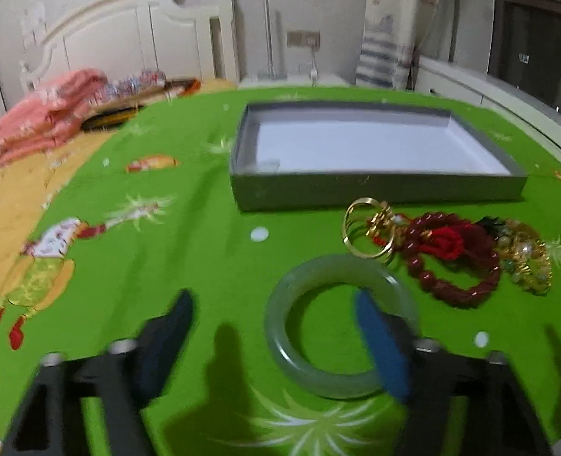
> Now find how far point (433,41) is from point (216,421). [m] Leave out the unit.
1.176
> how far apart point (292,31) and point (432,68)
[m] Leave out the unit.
0.778
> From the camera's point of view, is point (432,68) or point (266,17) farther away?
point (266,17)
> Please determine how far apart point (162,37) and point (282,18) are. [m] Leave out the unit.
0.635
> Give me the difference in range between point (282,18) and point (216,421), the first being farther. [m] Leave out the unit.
0.954
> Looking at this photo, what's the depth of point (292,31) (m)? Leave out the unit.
1.108
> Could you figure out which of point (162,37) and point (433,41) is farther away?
point (162,37)
